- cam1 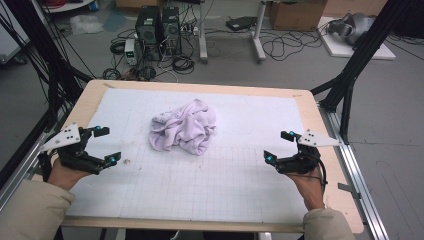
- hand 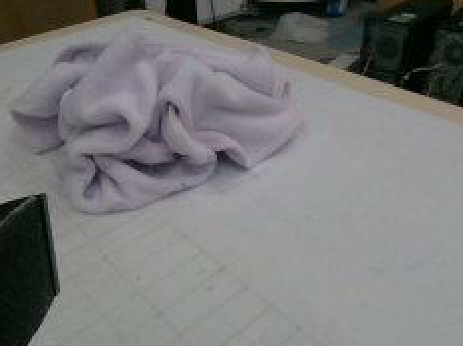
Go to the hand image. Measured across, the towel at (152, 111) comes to 12.0 cm.
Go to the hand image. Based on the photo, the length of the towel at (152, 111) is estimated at 21.2 cm.
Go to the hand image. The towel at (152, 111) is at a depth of 30.7 cm.
